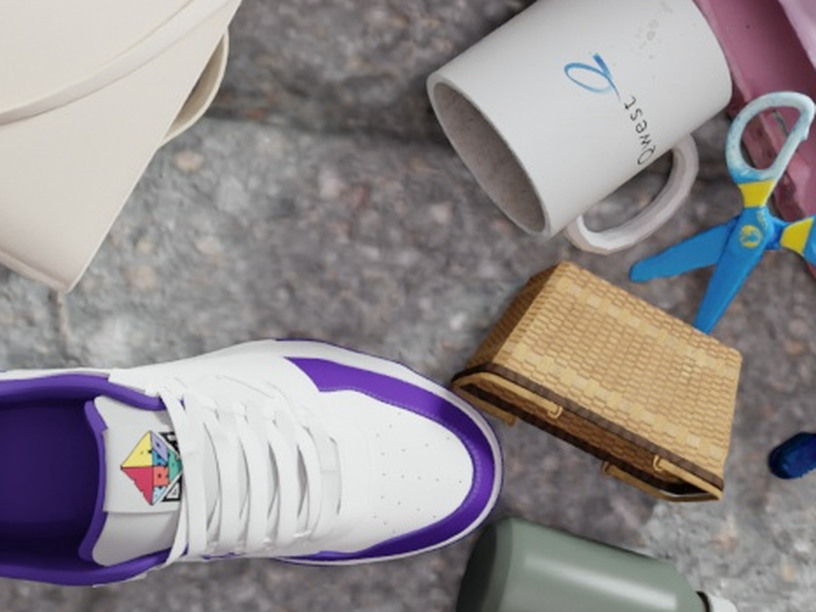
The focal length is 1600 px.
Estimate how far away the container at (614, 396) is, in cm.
67.2
